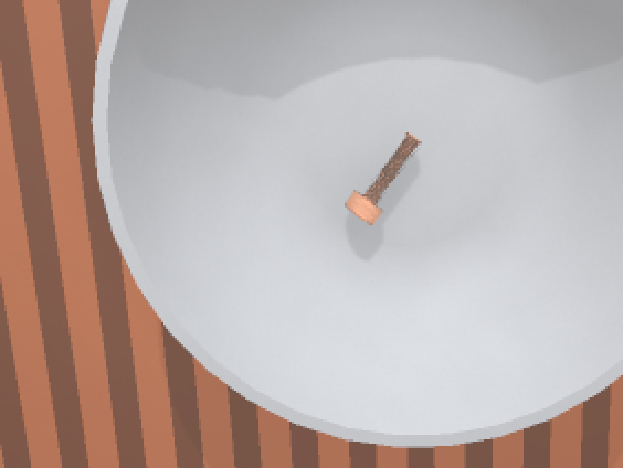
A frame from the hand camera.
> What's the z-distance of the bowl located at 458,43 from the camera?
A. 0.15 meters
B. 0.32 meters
A.
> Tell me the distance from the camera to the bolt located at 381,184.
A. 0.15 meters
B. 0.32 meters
A.
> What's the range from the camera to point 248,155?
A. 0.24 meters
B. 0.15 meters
B.
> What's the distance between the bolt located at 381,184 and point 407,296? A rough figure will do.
0.03 meters
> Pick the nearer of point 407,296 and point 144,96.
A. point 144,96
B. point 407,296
A.
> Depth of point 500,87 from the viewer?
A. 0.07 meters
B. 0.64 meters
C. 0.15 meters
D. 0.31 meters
C.
